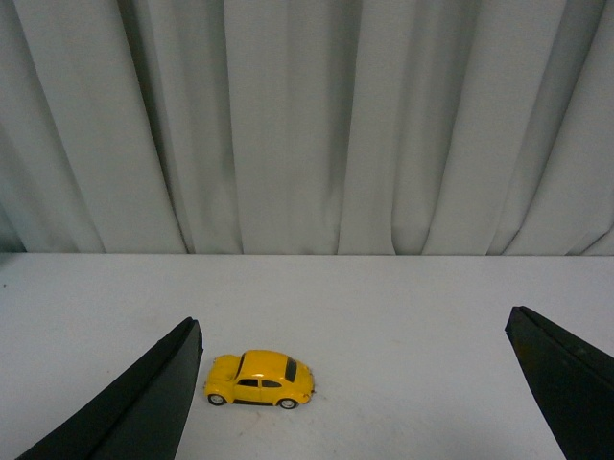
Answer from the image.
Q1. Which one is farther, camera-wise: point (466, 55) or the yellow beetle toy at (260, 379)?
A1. Point (466, 55), by depth.

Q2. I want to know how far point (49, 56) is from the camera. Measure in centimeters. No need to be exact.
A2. Roughly 42 cm.

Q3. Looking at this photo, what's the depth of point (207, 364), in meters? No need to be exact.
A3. Looks like 0.42 m.

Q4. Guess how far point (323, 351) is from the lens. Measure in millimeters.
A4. I'd estimate 434 mm.

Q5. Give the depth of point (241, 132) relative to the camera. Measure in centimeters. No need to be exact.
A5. Around 46 cm.

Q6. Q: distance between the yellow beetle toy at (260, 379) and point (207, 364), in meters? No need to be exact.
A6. They're about 0.09 m apart.

